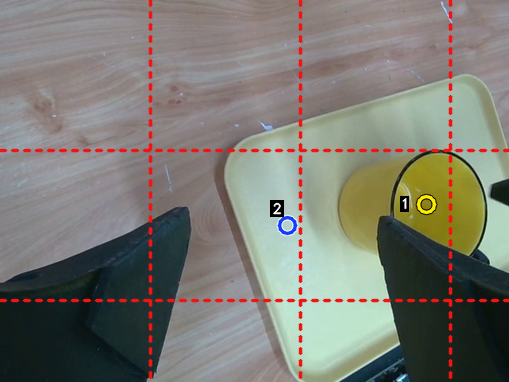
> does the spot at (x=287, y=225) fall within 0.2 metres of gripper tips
Yes
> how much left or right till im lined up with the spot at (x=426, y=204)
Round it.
About 0.13 metres right.
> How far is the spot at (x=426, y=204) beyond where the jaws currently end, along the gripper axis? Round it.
Approximately 0.10 metres.
